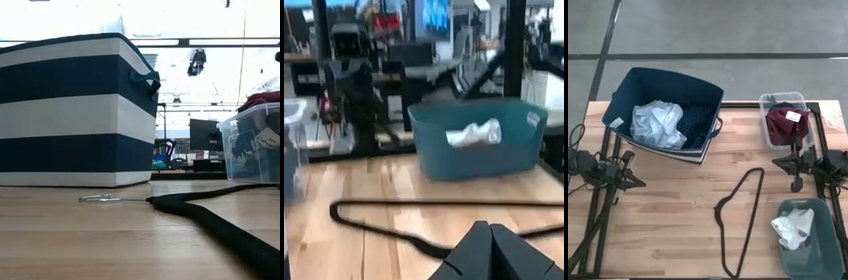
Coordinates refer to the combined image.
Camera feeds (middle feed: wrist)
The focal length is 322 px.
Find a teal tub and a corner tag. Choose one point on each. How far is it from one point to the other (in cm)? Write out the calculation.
Teal tub: at (477, 156), depth ≈ 61.4 cm
Corner tag: at (533, 119), depth ≈ 67.0 cm
Offset across the image ≈ 14.7 cm
Depth offset = 67.0 - 61.4 = 5.6 cm
Total distance = √(offset across the image² + depth offset²) = √(14.7² + 5.6²) = 15.7 cm
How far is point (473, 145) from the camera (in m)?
0.598
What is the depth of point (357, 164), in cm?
68.9
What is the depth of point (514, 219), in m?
0.484
